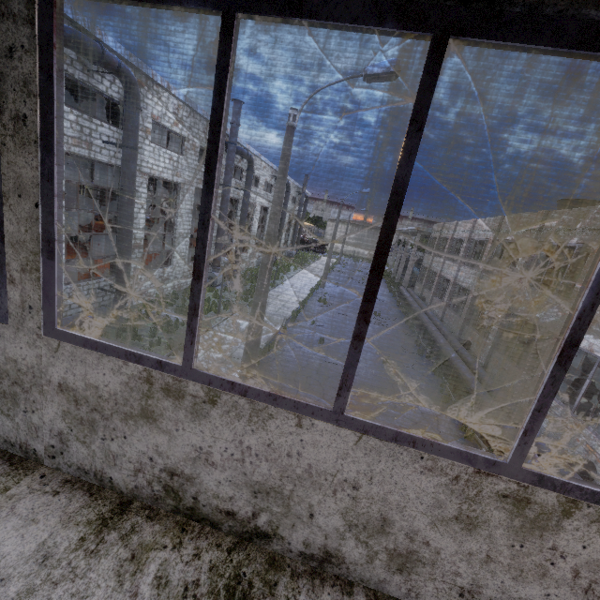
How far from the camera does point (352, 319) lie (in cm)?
2253

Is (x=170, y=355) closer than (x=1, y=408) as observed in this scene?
No

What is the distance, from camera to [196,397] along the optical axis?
1.40 meters

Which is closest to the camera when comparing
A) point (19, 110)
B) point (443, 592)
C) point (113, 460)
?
point (19, 110)

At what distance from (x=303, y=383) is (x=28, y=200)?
1161cm

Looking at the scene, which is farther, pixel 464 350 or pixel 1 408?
pixel 464 350

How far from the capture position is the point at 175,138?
88.9ft

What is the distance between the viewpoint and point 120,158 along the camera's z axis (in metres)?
13.3

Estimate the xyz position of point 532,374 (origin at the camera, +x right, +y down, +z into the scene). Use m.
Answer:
(11.83, 3.80, 15.30)

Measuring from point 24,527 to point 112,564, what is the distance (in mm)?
471

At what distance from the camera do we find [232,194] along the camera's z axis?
2495 centimetres

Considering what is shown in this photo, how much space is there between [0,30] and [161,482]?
2115 millimetres

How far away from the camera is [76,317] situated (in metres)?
11.8

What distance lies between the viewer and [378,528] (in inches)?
53.7

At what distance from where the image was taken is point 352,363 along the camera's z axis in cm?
122

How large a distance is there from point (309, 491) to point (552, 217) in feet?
56.9

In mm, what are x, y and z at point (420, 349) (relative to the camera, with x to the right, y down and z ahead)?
(7266, 2969, 18094)

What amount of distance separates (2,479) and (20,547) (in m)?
0.45

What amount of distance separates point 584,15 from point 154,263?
2382 cm

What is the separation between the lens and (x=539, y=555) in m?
1.24

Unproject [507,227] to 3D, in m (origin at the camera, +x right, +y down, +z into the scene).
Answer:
(12.16, -4.25, 17.56)

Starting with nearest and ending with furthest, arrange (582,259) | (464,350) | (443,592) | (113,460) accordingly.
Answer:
(443,592)
(113,460)
(464,350)
(582,259)
